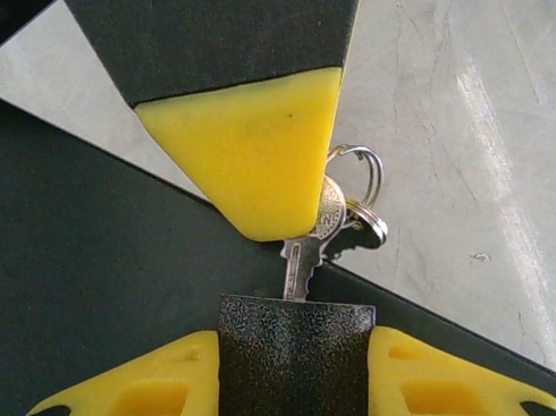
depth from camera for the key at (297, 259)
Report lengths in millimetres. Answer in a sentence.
From the viewpoint of this photo, the key at (297, 259) is 100mm away.
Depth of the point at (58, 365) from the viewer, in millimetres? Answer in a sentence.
The camera sees the point at (58, 365) at a depth of 105mm.
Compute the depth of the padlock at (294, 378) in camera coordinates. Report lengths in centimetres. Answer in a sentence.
The z-distance from the camera to the padlock at (294, 378) is 9cm.
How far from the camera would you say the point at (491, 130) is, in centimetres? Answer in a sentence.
From the lens, the point at (491, 130) is about 29cm away.
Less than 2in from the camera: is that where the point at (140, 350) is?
Nope
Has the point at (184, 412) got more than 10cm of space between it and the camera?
Nope
